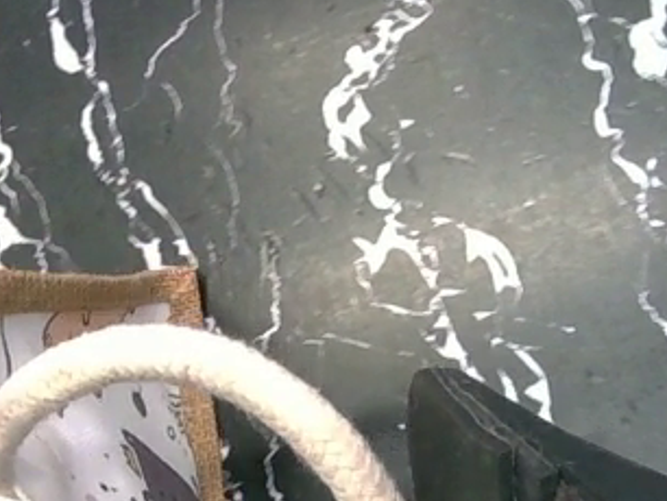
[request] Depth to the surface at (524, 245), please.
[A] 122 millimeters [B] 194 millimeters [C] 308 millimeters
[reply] C
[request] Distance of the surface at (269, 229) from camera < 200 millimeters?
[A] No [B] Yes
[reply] A
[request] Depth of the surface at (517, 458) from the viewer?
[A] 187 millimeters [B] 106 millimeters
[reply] B
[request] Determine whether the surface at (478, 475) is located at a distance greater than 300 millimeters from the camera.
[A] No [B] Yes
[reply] A
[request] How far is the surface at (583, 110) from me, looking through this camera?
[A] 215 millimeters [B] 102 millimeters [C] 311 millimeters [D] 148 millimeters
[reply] C
